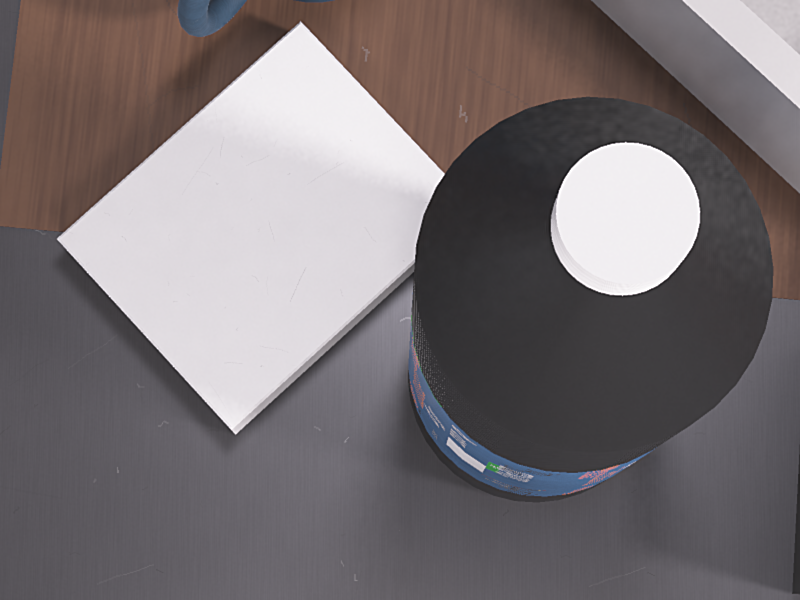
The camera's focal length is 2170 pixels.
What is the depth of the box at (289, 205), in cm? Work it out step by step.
Actual size: about 11.3 cm
Opposite edges: (146, 336), (388, 115)
Size in pixels = sqrt((388 - 146)^2 + (336 - 115)^2) = 328 px
Distance = focal length * actual size / size in pixels = 2170 * 11.3 / 328 = 74.8 cm
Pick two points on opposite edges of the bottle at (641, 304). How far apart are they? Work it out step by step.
Actual size: about 8.6 cm
Opposite edges: (413, 289), (768, 313)
Size in pixels = sqrt((768 - 413)^2 + (313 - 289)^2) = 356 px
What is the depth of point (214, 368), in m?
0.741
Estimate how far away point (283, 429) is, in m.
0.759
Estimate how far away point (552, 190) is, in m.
0.483
